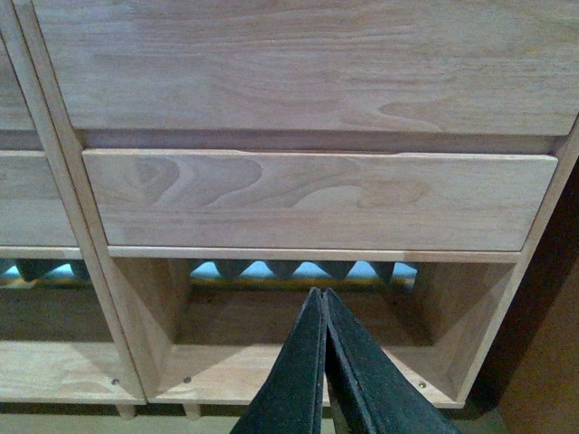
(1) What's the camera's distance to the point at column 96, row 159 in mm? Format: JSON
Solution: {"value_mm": 423}
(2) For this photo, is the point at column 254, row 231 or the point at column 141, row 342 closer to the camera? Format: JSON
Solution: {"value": "point at column 254, row 231"}
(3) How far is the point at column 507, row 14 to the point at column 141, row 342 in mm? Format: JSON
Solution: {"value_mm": 684}
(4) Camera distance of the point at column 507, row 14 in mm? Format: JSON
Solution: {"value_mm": 331}
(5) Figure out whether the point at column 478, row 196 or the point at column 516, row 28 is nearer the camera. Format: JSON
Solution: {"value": "point at column 516, row 28"}
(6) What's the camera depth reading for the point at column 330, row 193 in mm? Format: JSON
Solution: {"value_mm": 438}
